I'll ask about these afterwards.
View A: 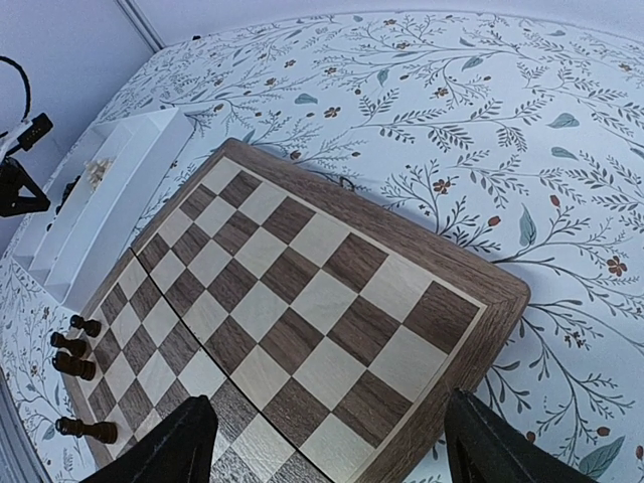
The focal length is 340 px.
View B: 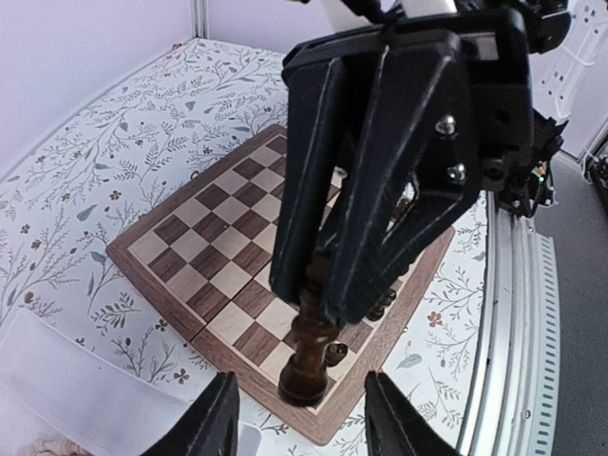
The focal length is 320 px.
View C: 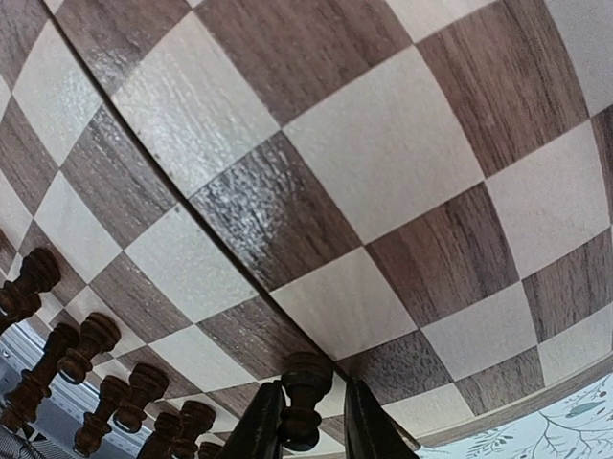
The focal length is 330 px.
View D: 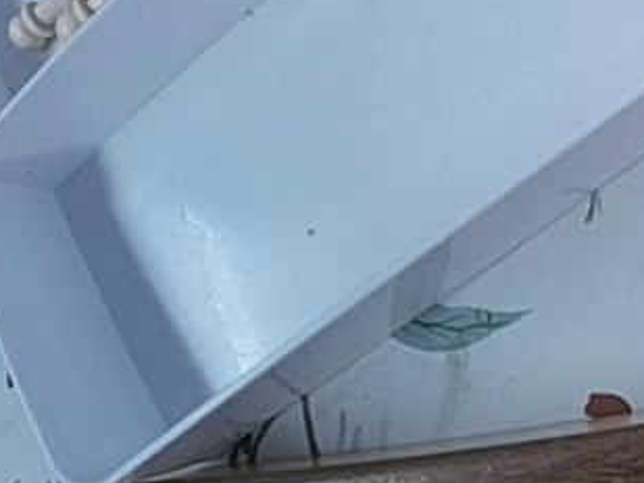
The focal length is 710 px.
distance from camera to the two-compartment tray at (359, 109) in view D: 141 mm
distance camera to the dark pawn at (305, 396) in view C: 85 mm
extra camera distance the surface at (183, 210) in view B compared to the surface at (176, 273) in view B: 47 mm
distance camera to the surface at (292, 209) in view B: 94 mm
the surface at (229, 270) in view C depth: 80 mm
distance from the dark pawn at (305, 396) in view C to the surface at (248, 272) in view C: 40 mm
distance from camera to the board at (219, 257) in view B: 309 mm
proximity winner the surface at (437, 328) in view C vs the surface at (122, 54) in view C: The surface at (122, 54) in view C
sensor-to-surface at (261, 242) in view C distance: 74 mm
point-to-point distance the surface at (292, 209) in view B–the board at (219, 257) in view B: 231 mm
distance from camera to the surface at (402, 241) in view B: 98 mm
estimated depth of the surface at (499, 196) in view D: 92 mm
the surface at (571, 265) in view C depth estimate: 66 mm
